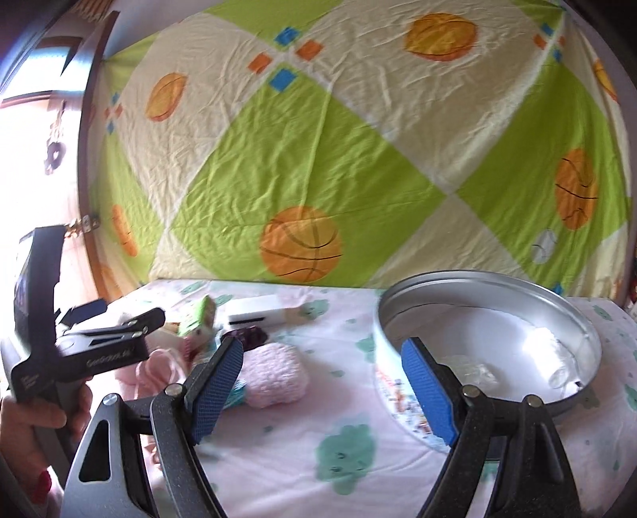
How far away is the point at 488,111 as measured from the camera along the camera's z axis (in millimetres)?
255

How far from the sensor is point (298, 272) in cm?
45.6

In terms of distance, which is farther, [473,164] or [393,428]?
[473,164]

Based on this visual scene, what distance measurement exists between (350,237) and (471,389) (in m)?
0.344

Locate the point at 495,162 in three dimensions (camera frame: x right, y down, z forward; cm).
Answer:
(28.0, -18.1, 29.0)

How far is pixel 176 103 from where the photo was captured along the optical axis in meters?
0.358

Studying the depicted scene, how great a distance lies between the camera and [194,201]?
429 mm

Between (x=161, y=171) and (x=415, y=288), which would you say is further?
(x=161, y=171)

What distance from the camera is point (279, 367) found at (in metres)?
0.217

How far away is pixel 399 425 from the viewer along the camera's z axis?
17.4 centimetres

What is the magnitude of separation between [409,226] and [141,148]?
629 mm

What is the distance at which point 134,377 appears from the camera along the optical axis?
183 mm

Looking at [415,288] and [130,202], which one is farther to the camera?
[130,202]

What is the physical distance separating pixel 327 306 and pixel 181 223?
35.5 centimetres

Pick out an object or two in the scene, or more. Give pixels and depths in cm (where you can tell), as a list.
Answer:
- open cookie tin (490, 287): 30.8 cm
- white roll (550, 351)

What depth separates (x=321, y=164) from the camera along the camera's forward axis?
35.1 cm

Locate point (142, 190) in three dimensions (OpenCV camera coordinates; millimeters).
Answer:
(-441, -208, 458)

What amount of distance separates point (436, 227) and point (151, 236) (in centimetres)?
63.4
